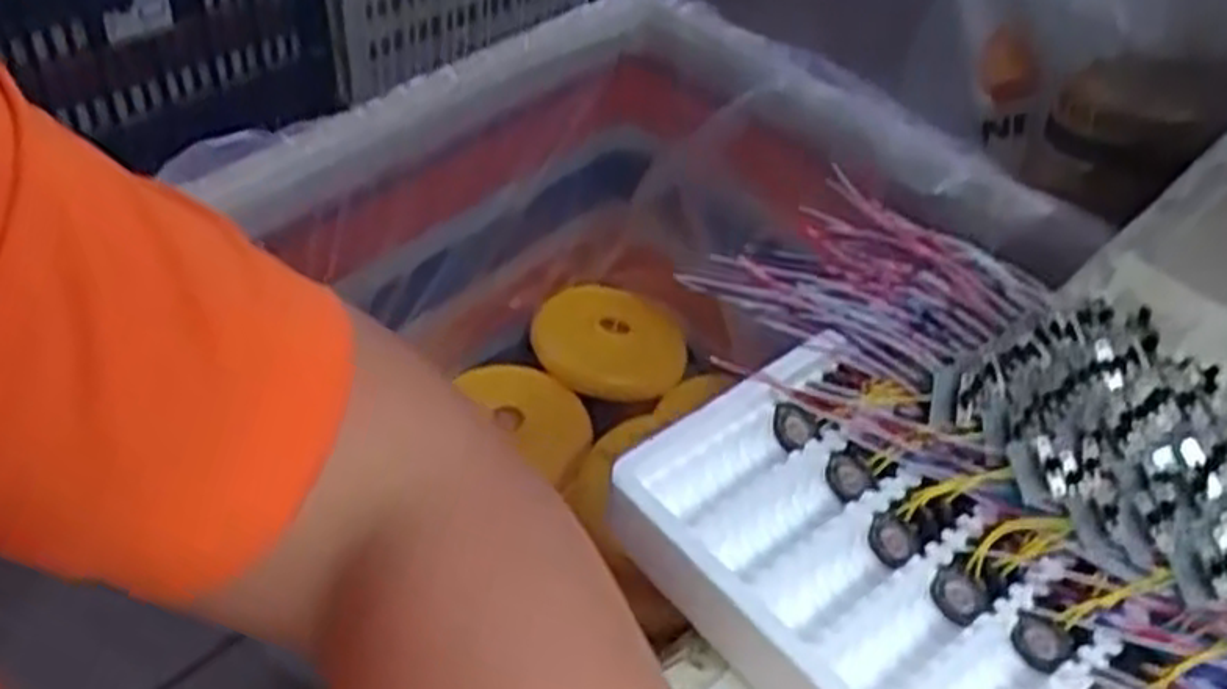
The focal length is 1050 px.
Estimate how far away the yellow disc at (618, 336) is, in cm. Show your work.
Opposite edges: (529, 341), (686, 341)
True size: about 18.3 cm
Size in the image = 686 - 529 = 157 px
Depth = focal length * true size / size in the image = 1050 * 18.3 / 157 = 122.4 cm
